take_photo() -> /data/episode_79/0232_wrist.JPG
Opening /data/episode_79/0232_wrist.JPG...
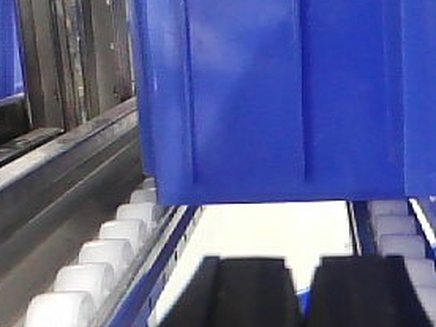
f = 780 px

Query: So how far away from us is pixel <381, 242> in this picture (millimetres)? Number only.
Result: 587
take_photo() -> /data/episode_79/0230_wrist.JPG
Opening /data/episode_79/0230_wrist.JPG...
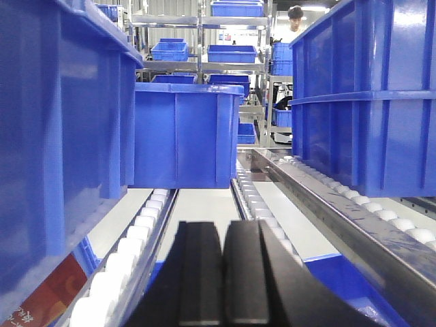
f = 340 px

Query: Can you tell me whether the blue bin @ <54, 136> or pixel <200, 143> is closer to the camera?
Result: blue bin @ <54, 136>
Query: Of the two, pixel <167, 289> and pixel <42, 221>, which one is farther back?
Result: pixel <42, 221>
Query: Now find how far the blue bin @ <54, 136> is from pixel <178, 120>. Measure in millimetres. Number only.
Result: 334
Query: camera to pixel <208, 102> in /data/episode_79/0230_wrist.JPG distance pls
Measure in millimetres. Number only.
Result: 539
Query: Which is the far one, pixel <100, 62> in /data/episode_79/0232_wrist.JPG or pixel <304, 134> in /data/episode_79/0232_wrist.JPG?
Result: pixel <100, 62> in /data/episode_79/0232_wrist.JPG
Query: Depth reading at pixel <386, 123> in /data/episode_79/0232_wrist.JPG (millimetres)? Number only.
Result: 482
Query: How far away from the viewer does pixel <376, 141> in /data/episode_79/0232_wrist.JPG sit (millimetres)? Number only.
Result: 471
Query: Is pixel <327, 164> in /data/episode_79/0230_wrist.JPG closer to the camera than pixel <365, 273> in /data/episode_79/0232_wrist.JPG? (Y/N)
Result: N
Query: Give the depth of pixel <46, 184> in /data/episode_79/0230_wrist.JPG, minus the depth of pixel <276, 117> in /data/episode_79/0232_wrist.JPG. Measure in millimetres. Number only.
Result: -258
